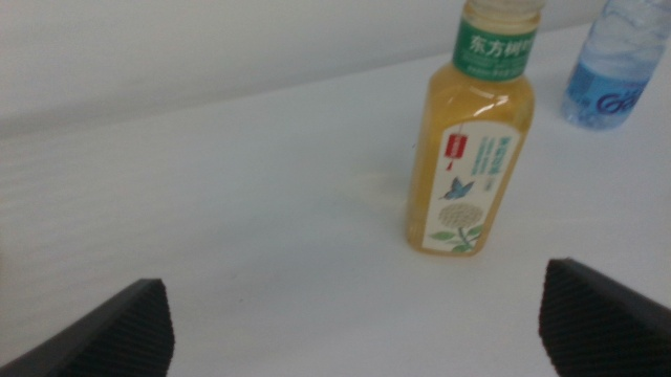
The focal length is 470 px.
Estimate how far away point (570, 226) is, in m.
0.389
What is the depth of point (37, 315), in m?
0.328
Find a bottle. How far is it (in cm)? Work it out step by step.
Pixel: (478, 108)
Opposite edges: (423, 114), (525, 134)
Apparent span = √((525 − 423)² + (134 − 114)²) = 104 px
Physical span ≈ 5.9 cm
Depth = focal length × physical span ÷ apparent span = 470 × 5.9 ÷ 104 = 26.7 cm
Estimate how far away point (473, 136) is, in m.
0.269
